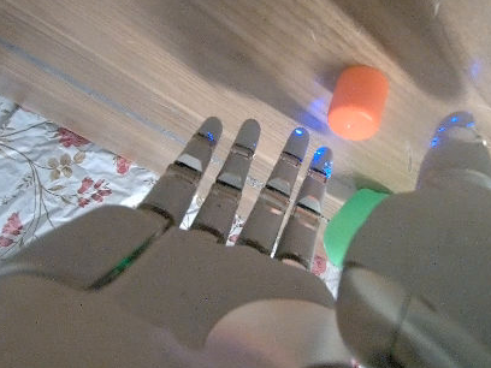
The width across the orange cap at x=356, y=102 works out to 2.6 centimeters.
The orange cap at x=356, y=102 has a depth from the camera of 12.9 centimeters.
